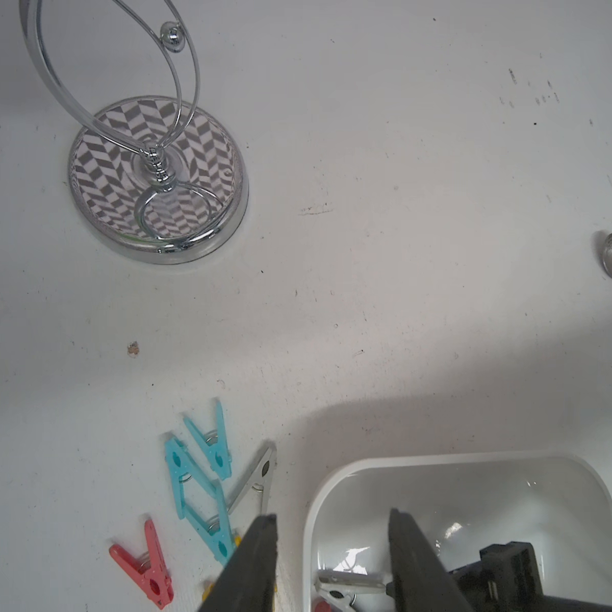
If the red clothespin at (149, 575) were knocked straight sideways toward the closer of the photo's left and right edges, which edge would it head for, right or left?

left

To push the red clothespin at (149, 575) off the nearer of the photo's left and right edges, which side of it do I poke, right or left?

right

